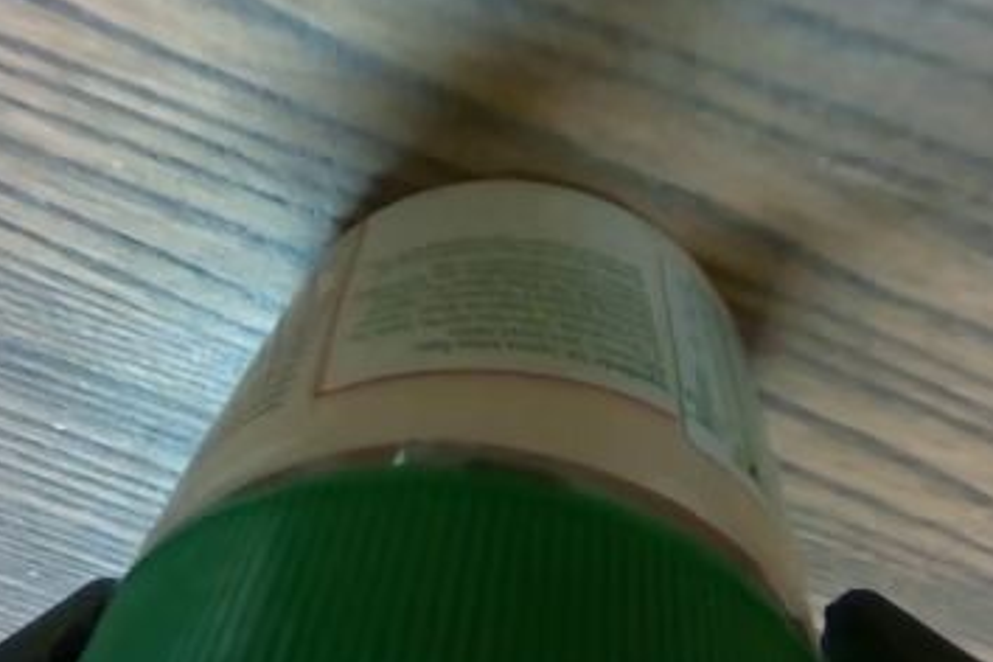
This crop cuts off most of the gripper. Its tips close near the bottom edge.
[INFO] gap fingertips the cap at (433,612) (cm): 4.0
